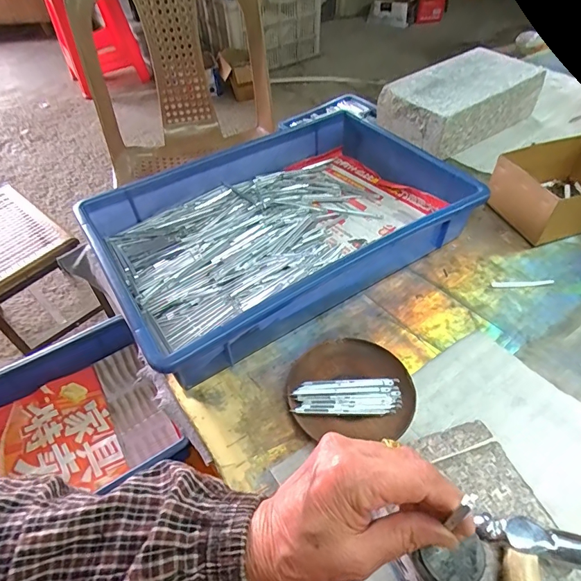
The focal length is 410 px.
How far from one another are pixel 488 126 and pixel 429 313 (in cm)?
39.9

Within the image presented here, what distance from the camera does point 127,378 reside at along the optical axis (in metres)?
0.73

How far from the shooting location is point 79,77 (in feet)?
6.04

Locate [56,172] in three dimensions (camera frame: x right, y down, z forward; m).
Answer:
(-0.948, -0.476, 1.669)

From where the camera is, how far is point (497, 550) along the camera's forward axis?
0.26 meters

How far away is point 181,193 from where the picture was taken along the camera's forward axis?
56.5 centimetres

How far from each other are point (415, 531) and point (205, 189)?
48.7 centimetres

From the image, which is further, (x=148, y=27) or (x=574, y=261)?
(x=148, y=27)

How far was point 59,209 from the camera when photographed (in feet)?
4.91

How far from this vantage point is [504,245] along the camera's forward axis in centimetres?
53.1

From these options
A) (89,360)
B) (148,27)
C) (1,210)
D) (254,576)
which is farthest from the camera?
(1,210)

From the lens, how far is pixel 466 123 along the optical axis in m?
0.63

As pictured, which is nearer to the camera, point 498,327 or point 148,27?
point 498,327

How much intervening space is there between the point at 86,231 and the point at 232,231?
0.17 meters

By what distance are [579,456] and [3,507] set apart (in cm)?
42.5

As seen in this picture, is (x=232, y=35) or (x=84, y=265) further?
(x=232, y=35)

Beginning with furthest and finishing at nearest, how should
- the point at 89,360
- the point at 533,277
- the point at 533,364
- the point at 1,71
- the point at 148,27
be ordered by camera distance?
the point at 1,71
the point at 148,27
the point at 89,360
the point at 533,277
the point at 533,364

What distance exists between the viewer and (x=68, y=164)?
5.539ft

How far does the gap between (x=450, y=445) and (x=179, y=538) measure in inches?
7.80

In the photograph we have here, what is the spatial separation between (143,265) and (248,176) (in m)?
0.21

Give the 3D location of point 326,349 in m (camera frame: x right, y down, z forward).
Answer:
(0.037, 0.060, 0.419)

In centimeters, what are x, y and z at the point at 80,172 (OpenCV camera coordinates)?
(-84.5, -47.5, 165.4)

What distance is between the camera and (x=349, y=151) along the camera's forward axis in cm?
66.4
